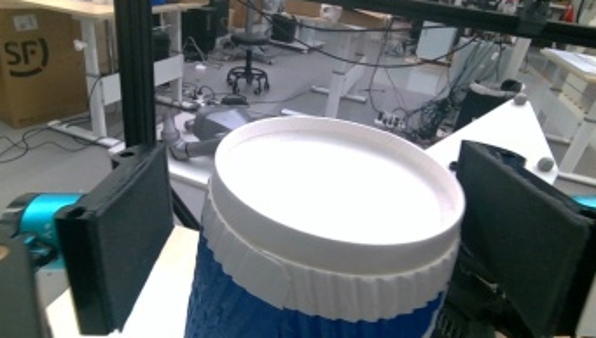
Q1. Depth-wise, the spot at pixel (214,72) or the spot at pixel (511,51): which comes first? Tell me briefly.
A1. The spot at pixel (511,51).

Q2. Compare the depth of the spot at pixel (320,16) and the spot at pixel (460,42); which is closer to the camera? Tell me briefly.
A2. The spot at pixel (320,16) sits closer.

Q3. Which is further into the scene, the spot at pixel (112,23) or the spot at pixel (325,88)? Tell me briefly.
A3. The farther one is the spot at pixel (325,88).

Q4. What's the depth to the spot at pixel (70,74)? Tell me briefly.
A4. 2.16 m or so.

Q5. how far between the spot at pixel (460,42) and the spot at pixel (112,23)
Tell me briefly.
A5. It comes to 2.34 m.

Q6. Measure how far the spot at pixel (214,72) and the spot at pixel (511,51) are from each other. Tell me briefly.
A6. Roughly 2.31 m.

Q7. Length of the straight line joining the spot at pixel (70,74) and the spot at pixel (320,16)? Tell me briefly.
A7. Straight line: 1.54 m.

